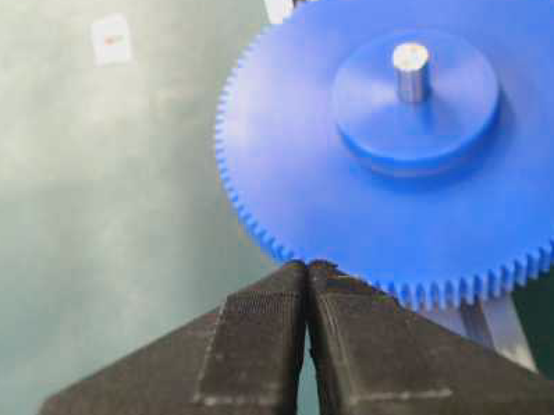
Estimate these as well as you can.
How far is the point at (64, 180) from me, looking through this camera? I need it in centimetres. Digits only.
40.2
Camera distance of the point at (288, 301)? I need it in centimetres. Digits only.
13.4
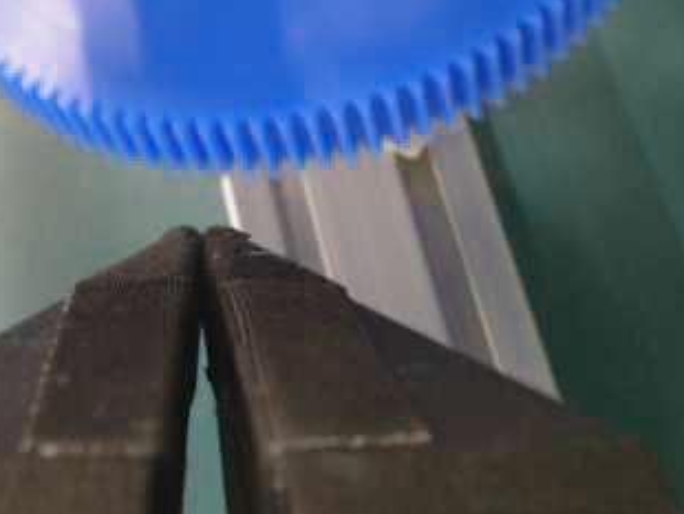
How far is the point at (665, 303) from me, looking through this camera? I need it in centimetres. Digits only.
33.3
Camera distance of the point at (373, 281)? I need it in centimetres. Digits only.
31.6
